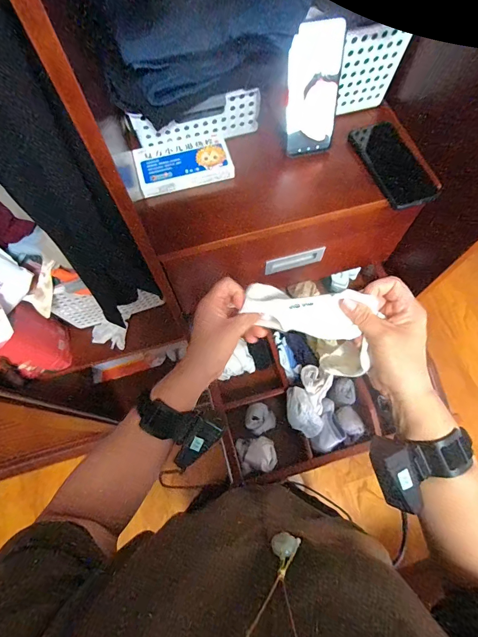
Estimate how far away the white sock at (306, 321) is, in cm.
38.3
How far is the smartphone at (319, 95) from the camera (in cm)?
48.7
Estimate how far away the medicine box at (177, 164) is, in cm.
52.3
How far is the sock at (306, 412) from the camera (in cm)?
59.4
